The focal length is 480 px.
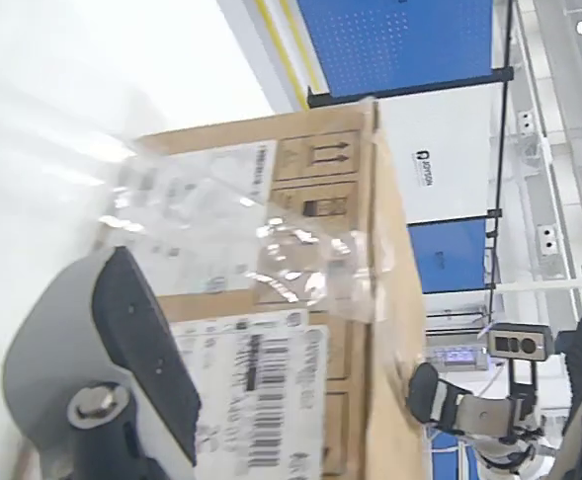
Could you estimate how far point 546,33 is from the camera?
671.6 centimetres

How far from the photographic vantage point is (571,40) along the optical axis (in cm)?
664.6

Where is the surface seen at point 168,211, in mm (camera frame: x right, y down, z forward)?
(-70, -16, 285)

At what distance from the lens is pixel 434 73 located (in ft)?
8.107

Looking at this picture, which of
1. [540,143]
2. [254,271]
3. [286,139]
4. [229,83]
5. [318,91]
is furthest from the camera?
[540,143]

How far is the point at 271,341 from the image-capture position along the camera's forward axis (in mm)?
216

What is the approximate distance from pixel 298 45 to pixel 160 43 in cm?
222.3

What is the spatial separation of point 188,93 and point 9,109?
177 millimetres

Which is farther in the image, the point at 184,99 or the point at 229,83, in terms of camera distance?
the point at 229,83

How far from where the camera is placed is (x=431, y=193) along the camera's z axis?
128.45 inches

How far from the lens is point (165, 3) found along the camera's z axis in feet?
1.277

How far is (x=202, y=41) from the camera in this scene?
17.36 inches

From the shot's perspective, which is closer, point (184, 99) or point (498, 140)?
point (184, 99)

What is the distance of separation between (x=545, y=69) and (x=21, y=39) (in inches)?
309.16

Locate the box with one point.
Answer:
(282, 343)

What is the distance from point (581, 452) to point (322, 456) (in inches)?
5.02

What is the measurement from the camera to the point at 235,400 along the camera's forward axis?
8.15 inches

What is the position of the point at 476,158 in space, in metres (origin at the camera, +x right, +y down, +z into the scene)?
(1.181, -0.526, 2.908)
